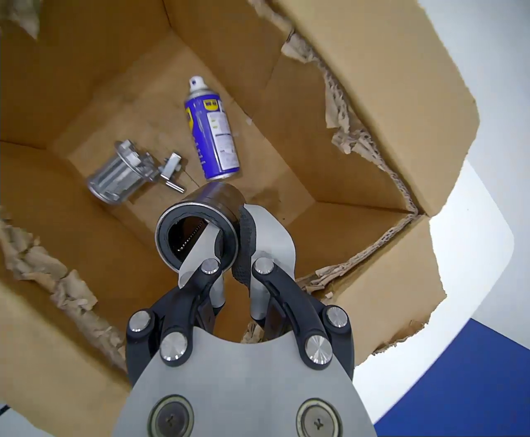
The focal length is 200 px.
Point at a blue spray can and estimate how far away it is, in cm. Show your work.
Position in the image: (212, 132)
Edges: (195, 75), (224, 178)
Size in pixels = sqrt((224 - 195)^2 + (178 - 75)^2) = 107 px
Real size ≈ 12.2 cm
Depth = focal length * real size / size in pixels = 200 * 12.2 / 107 = 22.8 cm
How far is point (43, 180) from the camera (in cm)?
19.3
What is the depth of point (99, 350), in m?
0.128
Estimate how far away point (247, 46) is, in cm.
15.1
